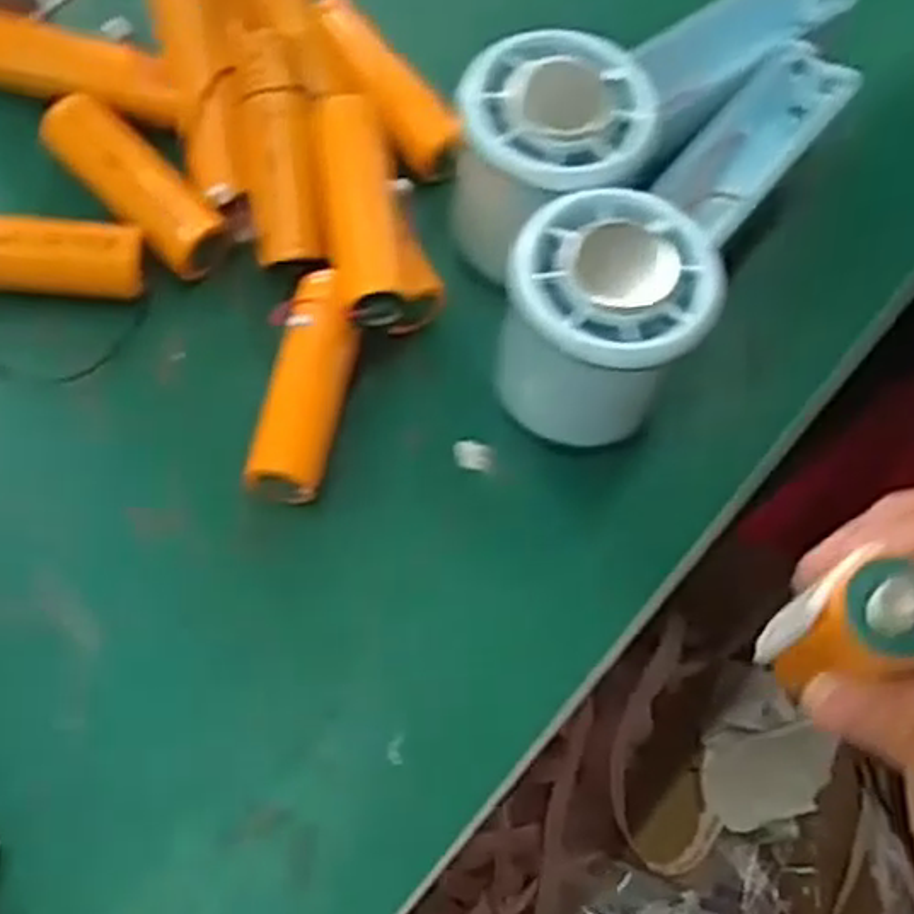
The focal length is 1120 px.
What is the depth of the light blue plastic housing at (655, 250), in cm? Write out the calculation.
Opposite edges: (797, 42), (551, 444)
Real size: about 14.9 cm
Apparent size = sqrt((797 - 551)^2 + (444 - 42)^2) = 471 px
Distance = focal length * real size / apparent size = 1120 * 14.9 / 471 = 35.4 cm
